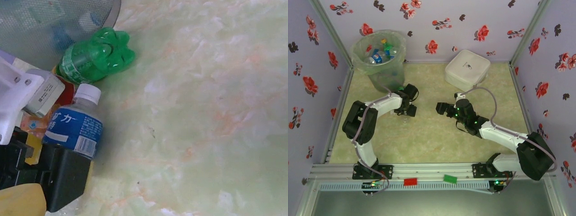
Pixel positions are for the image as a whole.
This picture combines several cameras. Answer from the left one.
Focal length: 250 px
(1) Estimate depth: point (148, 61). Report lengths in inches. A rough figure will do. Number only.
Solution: 14
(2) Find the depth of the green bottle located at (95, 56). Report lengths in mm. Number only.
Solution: 328
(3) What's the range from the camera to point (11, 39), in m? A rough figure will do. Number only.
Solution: 0.39
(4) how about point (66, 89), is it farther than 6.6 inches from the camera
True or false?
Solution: true
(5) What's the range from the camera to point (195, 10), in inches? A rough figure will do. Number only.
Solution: 13
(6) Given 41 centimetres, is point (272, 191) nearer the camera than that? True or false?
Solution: true
